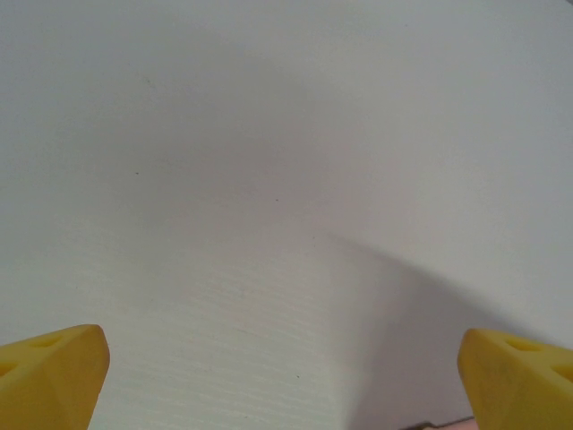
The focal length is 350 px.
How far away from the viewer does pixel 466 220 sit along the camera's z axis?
25.5cm

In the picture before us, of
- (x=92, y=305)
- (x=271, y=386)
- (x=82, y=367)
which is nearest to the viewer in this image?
(x=82, y=367)

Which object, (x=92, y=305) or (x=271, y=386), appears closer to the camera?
(x=92, y=305)

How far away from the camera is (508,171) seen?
280 millimetres

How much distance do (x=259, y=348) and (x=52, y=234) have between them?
11.6 cm

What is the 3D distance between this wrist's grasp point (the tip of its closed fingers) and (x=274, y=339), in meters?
0.10

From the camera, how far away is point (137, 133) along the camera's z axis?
183mm

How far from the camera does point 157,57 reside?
0.19 m

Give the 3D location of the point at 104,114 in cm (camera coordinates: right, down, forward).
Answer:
(-9.2, -5.2, 17.9)

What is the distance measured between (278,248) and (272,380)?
7.1 centimetres

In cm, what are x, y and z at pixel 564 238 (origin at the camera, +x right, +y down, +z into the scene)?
(23.6, 2.0, 29.1)

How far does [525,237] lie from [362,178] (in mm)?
153

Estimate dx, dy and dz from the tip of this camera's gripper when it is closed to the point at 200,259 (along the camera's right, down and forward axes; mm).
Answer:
(-46, -11, 92)

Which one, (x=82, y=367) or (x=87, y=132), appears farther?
(x=87, y=132)

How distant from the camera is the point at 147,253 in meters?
0.18

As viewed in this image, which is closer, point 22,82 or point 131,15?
point 22,82

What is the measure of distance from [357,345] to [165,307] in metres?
0.11

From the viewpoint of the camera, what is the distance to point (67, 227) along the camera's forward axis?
0.542ft

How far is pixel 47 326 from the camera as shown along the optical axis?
15.6 cm

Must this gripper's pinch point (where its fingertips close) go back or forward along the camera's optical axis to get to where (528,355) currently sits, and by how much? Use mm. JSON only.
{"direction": "back", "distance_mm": 18}

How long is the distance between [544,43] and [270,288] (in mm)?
345

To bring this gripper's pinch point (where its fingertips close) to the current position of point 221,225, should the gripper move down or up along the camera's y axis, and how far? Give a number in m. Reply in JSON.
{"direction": "up", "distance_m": 0.029}

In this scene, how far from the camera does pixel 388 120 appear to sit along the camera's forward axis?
243 mm

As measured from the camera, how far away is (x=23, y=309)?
154 mm

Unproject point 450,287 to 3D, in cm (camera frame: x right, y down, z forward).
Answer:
(11.5, 5.0, 24.0)

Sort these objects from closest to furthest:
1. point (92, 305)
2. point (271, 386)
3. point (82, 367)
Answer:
1. point (82, 367)
2. point (92, 305)
3. point (271, 386)

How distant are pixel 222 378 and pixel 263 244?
0.239 ft
